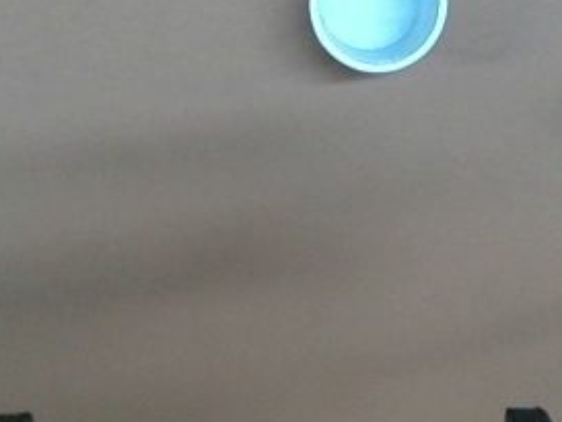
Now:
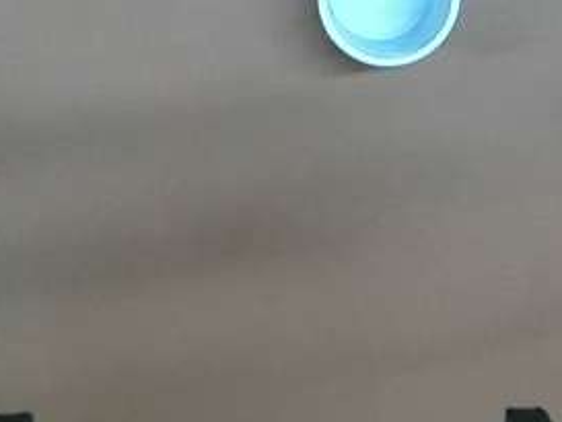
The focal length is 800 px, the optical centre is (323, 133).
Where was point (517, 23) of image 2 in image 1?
[502, 34]
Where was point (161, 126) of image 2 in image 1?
[155, 132]
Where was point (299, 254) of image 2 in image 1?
[289, 258]
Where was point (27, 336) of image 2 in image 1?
[20, 339]
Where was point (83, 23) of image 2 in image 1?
[80, 31]
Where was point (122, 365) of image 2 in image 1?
[114, 368]
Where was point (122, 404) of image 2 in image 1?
[113, 407]
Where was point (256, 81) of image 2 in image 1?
[248, 88]
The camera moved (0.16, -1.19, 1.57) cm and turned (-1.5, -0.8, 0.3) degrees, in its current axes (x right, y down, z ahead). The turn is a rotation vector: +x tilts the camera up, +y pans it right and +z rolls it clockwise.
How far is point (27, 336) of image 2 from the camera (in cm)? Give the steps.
Same point in image 1: (20, 339)
Lens distortion: small
With the camera's turn undone = (20, 339) rotated by (1.5, 0.8, -0.3) degrees = (36, 317)
Shift in y = 317 - 336 = -19 px
Pixels from centre = 317 - 133 = 184 px
Depth = (focal length * move down - pixels from centre * move ahead) / shift = (800 * (-1.19) - 184 * 1.57) / (-19) = (-952 - 288.88) / (-19) = -1240.88 / (-19) = 65.3 cm
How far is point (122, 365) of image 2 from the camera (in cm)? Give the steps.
Same point in image 1: (114, 368)
Lens distortion: small
With the camera's turn undone = (114, 368) rotated by (1.5, 0.8, -0.3) degrees = (129, 346)
Shift in y = 346 - 365 = -19 px
Pixels from centre = 346 - 133 = 213 px
Depth = (focal length * move down - pixels from centre * move ahead) / shift = (800 * (-1.19) - 213 * 1.57) / (-19) = (-952 - 334.41) / (-19) = -1286.41 / (-19) = 67.7 cm
